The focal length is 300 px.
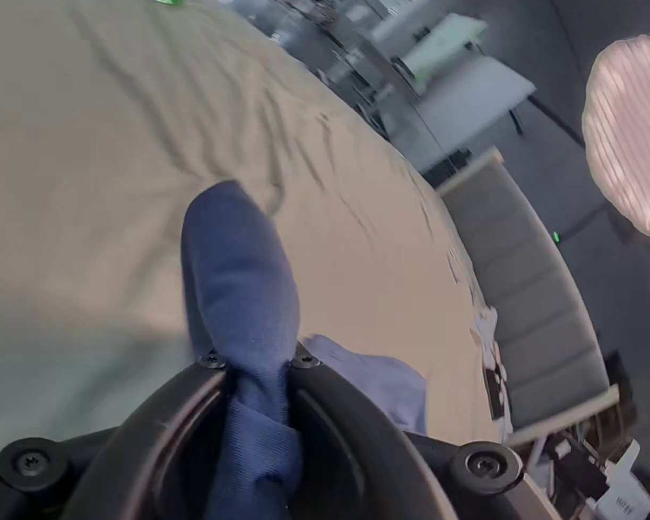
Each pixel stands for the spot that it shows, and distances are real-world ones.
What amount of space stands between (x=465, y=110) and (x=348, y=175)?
307.4 cm

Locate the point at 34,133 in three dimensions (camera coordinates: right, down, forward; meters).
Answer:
(-0.245, -0.100, 0.157)

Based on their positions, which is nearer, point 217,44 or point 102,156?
point 102,156

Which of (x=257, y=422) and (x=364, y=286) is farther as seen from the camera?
(x=364, y=286)

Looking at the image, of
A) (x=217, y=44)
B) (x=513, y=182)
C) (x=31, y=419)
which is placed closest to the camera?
(x=31, y=419)

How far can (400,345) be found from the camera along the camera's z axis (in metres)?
0.48

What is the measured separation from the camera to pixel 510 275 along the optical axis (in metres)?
1.06

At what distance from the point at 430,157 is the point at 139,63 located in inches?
125.01

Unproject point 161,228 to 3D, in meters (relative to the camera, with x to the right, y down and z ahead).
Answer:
(-0.142, -0.024, 0.237)

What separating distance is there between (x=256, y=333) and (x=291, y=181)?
0.38 m

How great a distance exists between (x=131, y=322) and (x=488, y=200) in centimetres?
141.1

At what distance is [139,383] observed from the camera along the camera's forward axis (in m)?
0.17

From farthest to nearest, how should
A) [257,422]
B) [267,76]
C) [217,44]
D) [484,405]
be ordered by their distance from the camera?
[484,405], [267,76], [217,44], [257,422]

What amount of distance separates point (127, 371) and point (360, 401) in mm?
172

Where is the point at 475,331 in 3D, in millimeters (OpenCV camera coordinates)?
(454, 223, 841)

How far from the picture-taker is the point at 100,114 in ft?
0.72

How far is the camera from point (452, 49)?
3.16 m

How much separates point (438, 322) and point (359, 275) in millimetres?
300

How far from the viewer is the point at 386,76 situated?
2.99 m

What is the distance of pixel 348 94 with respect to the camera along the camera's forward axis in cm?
374.9

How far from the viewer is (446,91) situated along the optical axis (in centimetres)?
329.2

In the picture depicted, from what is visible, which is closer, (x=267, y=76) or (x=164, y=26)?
(x=164, y=26)

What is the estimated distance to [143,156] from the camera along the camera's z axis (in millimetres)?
248
